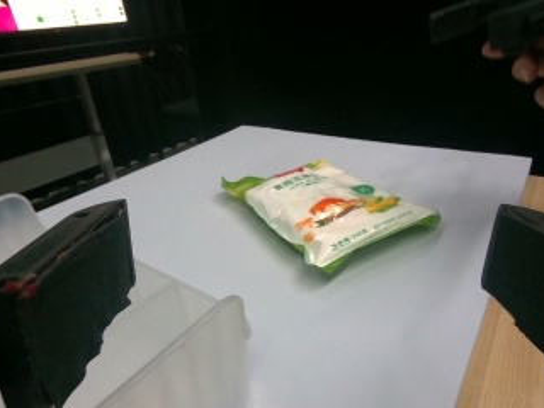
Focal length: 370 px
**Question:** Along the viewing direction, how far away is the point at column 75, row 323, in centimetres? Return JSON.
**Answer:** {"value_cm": 6.8}

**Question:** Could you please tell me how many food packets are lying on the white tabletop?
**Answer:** There is one packet on the white tabletop.

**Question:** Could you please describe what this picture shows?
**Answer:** A green and white packet with printed text and food pictures lies on a white tabletop, with a translucent plastic container at the lower left, dark gripper jaws at the sides, and part of a lit screen in the background.

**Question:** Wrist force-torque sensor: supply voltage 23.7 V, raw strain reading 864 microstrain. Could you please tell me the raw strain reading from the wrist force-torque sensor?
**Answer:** The raw strain reading is 864 microstrain.

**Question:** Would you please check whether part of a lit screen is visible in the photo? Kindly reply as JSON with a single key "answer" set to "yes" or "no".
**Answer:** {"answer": "yes"}

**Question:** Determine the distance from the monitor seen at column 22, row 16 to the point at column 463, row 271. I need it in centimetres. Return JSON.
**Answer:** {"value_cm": 196.4}

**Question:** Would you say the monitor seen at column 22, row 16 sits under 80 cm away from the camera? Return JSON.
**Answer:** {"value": false}

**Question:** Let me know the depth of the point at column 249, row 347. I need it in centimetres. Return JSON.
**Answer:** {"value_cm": 25.4}

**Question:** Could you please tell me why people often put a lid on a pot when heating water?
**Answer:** A lid traps heat and steam, so the water comes to the boil faster.

